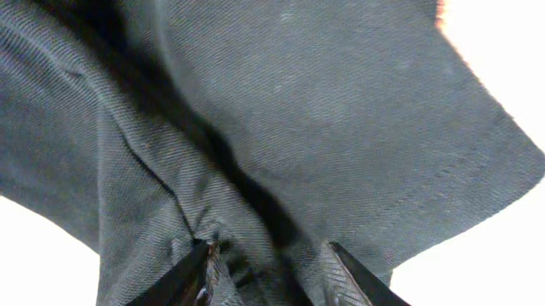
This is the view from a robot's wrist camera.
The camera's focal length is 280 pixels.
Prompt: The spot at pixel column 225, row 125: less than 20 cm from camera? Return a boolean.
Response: true

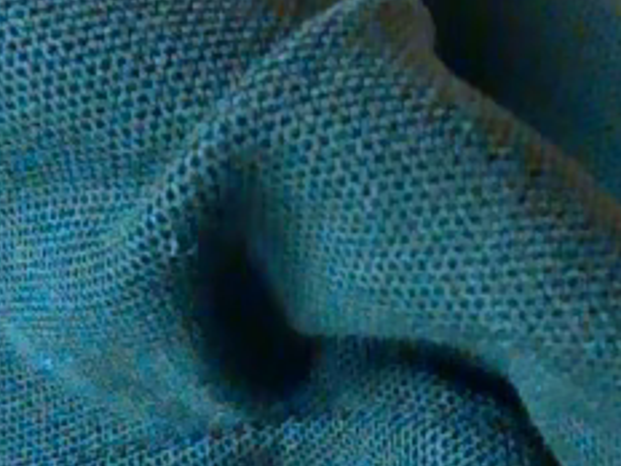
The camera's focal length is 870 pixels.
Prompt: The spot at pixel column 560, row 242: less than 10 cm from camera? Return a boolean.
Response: true

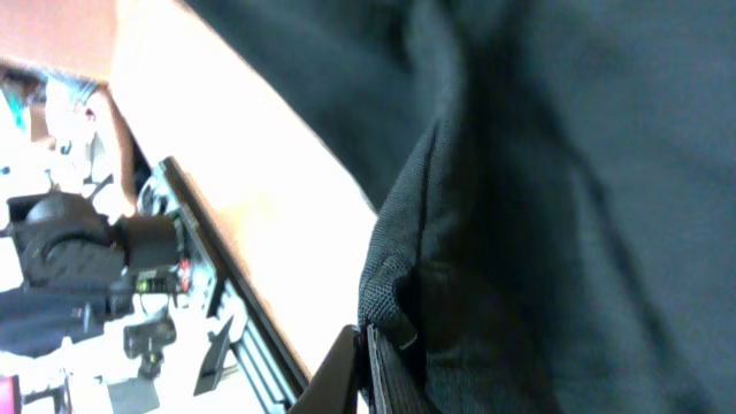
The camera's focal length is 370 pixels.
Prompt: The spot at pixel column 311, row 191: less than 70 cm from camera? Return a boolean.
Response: true

